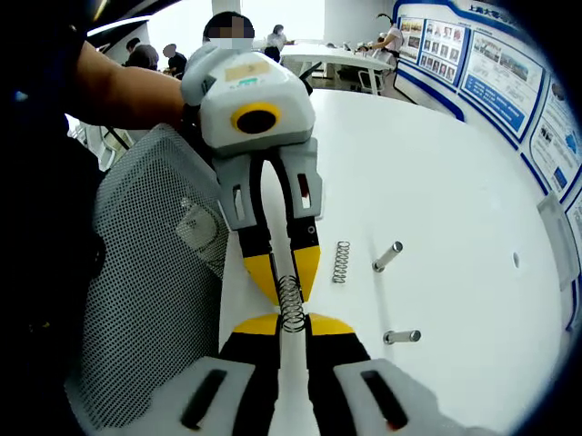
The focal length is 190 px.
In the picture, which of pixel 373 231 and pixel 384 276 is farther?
pixel 373 231

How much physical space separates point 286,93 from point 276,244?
0.186 m

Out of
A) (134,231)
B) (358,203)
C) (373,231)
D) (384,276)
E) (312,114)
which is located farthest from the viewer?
(358,203)

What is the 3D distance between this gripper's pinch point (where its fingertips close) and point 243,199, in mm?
92

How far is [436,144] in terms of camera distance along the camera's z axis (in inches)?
15.39

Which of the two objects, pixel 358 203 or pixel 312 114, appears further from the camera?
pixel 358 203

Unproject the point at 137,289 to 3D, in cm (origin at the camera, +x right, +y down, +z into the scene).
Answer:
(-15.6, 6.5, 13.6)

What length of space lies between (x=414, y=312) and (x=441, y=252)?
108mm

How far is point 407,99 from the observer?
8.201 feet

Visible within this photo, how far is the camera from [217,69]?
0.266ft

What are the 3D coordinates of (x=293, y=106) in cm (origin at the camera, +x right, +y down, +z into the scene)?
(-0.1, -6.6, 9.3)

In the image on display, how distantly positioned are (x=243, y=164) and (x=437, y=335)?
29.4 centimetres

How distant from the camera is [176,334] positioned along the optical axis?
159 mm

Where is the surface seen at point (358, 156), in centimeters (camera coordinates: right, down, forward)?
(12.3, -13.0, 33.9)

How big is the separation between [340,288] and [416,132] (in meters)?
0.493

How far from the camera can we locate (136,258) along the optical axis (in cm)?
14.5

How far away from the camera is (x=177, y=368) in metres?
0.140

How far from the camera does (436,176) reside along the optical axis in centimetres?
31.8

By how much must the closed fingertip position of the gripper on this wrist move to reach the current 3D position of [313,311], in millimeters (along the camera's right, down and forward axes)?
(17, 34, 71)

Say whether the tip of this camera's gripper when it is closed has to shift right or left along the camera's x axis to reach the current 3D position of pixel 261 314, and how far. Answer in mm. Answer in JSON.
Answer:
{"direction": "left", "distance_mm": 40}

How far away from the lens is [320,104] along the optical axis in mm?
483

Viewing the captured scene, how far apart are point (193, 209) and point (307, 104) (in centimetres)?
19.9

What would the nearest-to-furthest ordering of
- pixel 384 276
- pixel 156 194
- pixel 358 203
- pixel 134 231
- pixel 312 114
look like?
pixel 312 114
pixel 134 231
pixel 156 194
pixel 384 276
pixel 358 203

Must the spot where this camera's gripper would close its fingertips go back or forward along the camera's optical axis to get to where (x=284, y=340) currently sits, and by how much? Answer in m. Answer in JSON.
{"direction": "forward", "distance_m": 0.053}

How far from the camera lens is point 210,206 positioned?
25.7 cm

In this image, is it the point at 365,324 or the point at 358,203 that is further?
the point at 358,203

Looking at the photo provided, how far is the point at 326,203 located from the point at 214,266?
18.3 centimetres
